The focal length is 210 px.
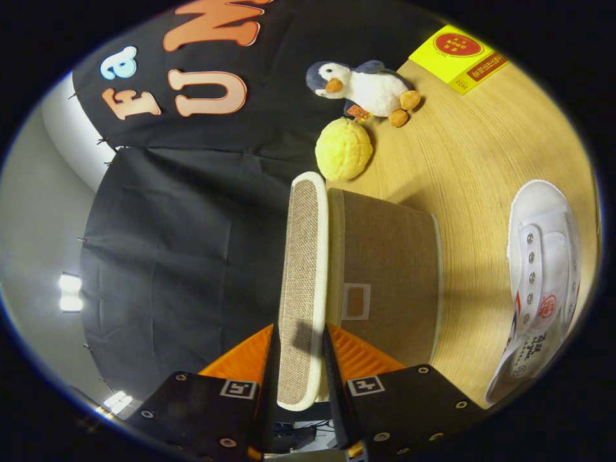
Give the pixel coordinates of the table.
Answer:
[475,160]

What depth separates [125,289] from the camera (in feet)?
2.473

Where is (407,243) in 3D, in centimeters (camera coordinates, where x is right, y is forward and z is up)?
(11.4, 22.2, -1.5)

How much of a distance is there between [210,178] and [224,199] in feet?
0.538

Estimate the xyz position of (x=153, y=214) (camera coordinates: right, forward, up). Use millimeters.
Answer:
(-834, 915, 113)

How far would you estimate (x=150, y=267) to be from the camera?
0.840 metres

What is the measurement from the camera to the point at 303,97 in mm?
642

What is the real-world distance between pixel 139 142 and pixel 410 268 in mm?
1535

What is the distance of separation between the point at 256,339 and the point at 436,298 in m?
0.233

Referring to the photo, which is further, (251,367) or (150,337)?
(150,337)

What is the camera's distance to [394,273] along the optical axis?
0.656ft

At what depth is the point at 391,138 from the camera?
39.9 cm

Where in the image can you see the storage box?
(386, 276)

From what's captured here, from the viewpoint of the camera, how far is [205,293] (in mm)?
888

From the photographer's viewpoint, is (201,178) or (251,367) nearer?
(251,367)

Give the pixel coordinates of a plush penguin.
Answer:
(366, 87)

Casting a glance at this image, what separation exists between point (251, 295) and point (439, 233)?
0.901m

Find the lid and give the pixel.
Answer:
[302,282]

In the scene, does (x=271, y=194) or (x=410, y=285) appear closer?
(x=410, y=285)

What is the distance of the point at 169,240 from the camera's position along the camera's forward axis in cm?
90.6

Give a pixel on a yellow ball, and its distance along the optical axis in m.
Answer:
(343, 151), 0.458 m

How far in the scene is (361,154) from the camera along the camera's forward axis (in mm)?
462
